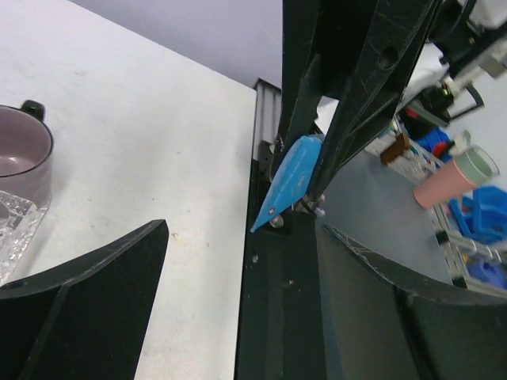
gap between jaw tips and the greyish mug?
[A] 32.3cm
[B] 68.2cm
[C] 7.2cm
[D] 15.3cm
[A] 32.3cm
